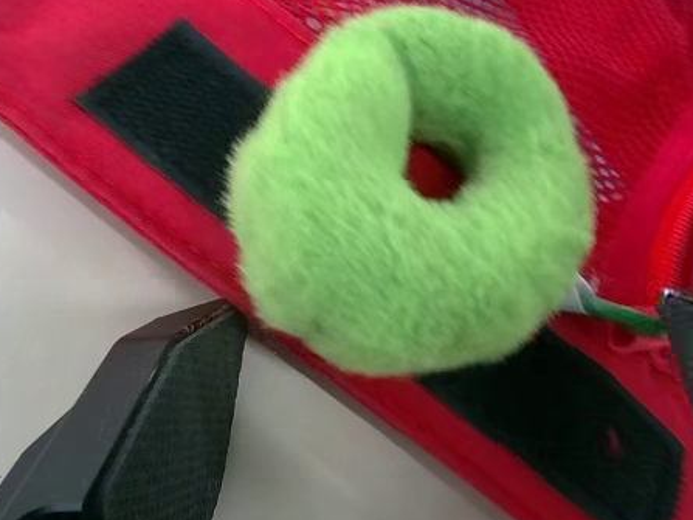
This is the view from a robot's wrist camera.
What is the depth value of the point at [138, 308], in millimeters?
96 mm.
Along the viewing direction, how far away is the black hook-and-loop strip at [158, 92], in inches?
4.1 in.
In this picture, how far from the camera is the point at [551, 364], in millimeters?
108 mm.
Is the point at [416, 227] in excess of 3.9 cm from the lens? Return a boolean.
True
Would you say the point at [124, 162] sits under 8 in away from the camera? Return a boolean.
True
